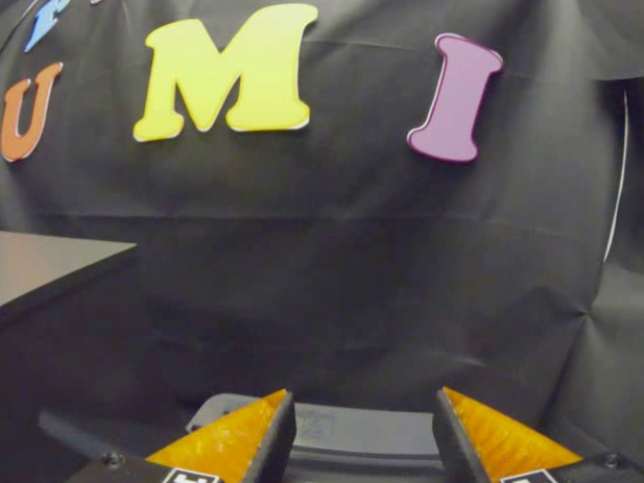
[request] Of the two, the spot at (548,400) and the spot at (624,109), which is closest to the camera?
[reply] The spot at (624,109).
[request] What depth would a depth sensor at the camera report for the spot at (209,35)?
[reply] 51.8 cm.
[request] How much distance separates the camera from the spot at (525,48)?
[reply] 48.4 cm.
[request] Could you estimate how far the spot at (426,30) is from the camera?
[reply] 50.4 cm.
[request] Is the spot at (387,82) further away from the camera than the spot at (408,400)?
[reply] No.
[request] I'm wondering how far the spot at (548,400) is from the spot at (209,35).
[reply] 114.6 cm.
